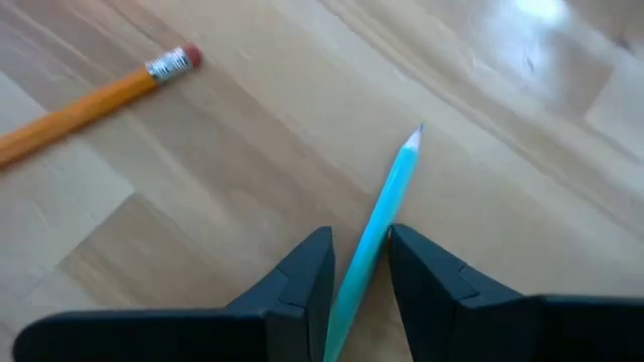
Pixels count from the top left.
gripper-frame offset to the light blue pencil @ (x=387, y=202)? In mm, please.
7 mm right, 16 mm up and 7 mm back to reach the light blue pencil @ (x=387, y=202).
